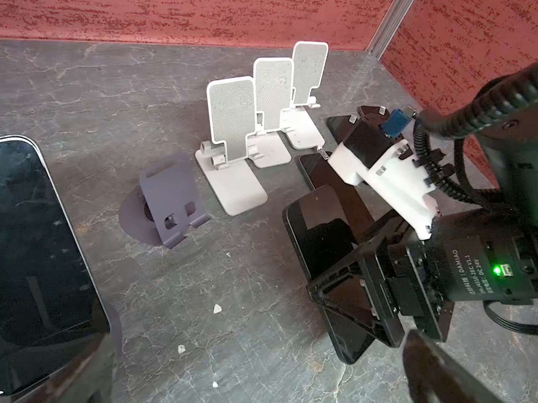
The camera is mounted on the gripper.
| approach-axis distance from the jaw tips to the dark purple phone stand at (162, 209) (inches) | 7.6 |
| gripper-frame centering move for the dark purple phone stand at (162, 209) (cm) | left: 9.7 / down: 6.7 |
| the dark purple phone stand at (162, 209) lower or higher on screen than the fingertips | higher |
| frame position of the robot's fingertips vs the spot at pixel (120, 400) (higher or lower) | higher |
